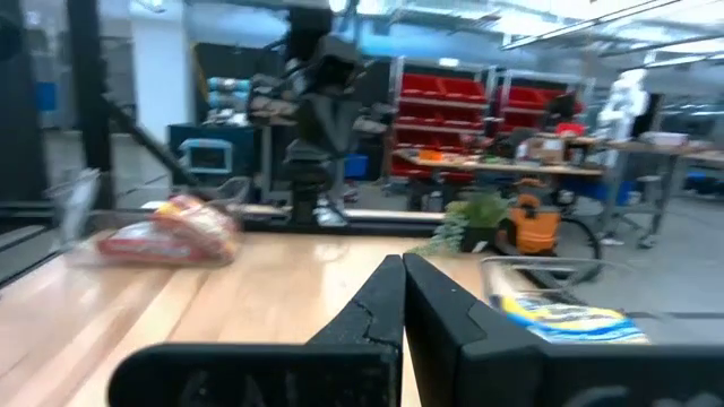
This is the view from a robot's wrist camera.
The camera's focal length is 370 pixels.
Measured in 3D, the distance from the point at 22,226 to the point at 597,50 is 5.54 meters.
Of the point at 597,50 and the point at 625,209, the lower depth value goes to the point at 625,209.
The camera sees the point at 556,173 at a depth of 3.29 meters.
Of the two, the point at 404,17 and the point at 299,235, the farther is the point at 404,17.
Of the point at 22,226 and the point at 635,36, the camera is closer to the point at 22,226.
The real-world distance between the point at 404,17 and the point at 299,235 is approximately 4.41 meters.
